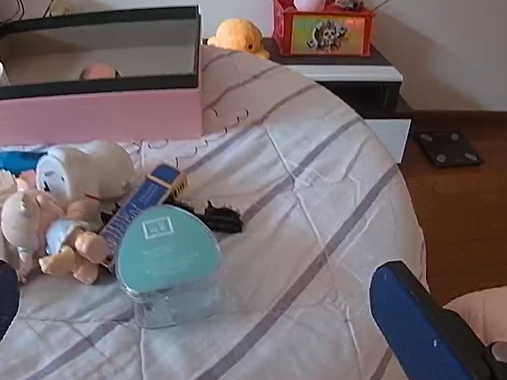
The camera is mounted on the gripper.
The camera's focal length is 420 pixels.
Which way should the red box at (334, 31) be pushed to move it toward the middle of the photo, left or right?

left

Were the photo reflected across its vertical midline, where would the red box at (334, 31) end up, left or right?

left

